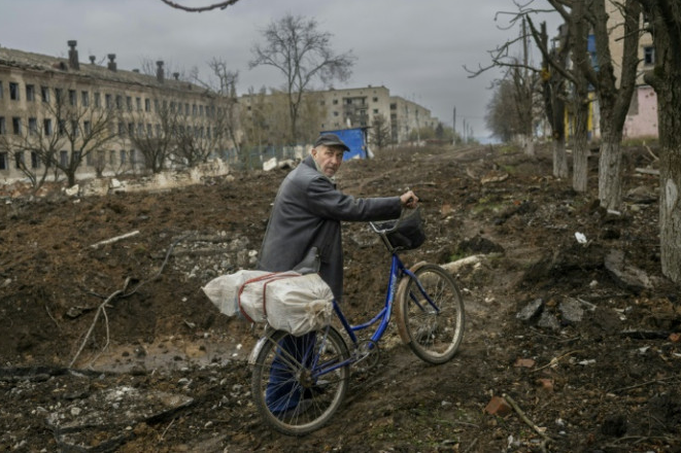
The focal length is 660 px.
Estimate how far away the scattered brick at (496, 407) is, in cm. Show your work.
Endpoints: (484, 408), (512, 408)
Real size ≈ 17.9 cm
Size in pixels = 512 - 484 = 28 px
Distance from the camera = focal length × real size / size in pixels = 660 × 17.9 / 28 = 421.9 cm
